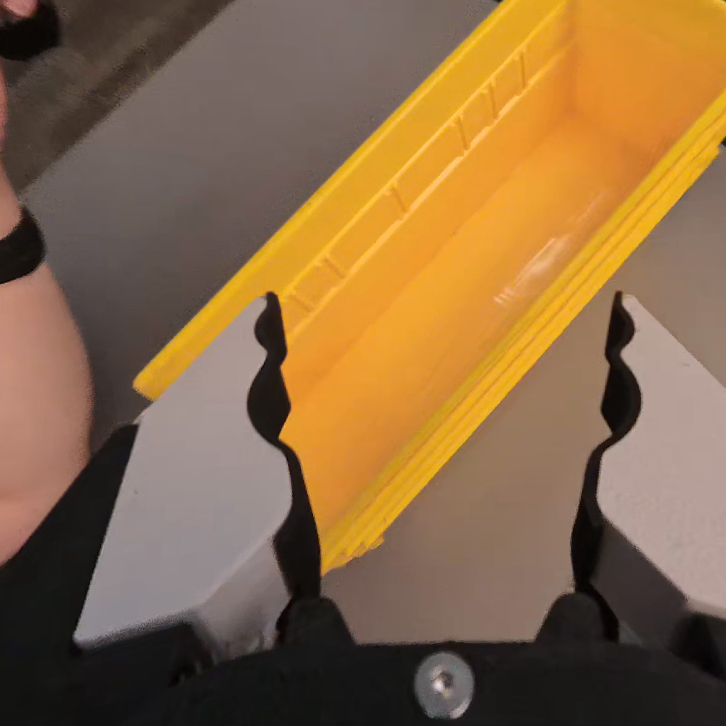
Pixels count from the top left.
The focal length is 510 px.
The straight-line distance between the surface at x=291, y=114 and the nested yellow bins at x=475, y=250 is 25 cm.
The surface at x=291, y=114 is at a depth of 46 cm.
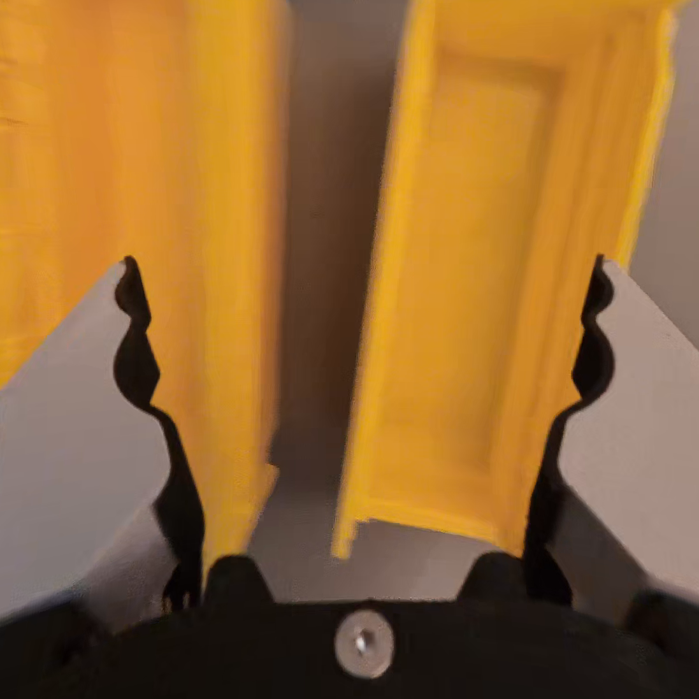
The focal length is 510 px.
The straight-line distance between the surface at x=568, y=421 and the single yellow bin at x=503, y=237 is 25 cm.
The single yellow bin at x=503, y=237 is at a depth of 31 cm.
